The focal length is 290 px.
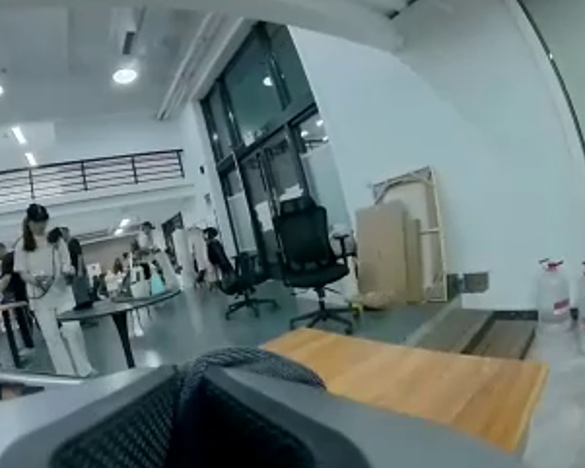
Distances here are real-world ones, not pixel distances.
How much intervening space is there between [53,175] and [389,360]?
7.39 m

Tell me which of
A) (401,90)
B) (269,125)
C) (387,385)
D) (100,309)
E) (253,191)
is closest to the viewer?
(387,385)

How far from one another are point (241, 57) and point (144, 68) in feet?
7.86

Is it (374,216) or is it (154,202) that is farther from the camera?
(154,202)

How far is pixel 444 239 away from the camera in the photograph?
2904mm

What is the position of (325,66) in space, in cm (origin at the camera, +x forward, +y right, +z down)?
(356.2, 51.2, -210.6)

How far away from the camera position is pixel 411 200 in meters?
3.08

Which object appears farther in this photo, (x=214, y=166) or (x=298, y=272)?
(x=214, y=166)

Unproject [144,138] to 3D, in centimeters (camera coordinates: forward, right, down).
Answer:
(659.3, -365.8, -249.0)

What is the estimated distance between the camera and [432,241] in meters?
2.88

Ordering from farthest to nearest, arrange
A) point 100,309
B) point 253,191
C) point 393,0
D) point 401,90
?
point 253,191 → point 401,90 → point 393,0 → point 100,309

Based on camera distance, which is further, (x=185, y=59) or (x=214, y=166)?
(x=214, y=166)

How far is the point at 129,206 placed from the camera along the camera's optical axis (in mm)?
6171

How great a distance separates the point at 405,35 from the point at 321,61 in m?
1.17

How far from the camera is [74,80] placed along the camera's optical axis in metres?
5.12

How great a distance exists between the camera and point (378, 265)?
3.27 m

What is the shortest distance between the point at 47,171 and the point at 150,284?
20.129ft

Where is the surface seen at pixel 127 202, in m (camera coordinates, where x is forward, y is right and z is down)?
(6.099, -3.828, -0.744)

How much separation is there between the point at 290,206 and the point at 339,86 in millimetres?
1707

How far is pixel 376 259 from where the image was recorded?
10.858 feet

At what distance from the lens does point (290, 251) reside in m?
2.99

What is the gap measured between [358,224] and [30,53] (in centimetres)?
676.5

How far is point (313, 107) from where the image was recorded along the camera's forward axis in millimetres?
4328
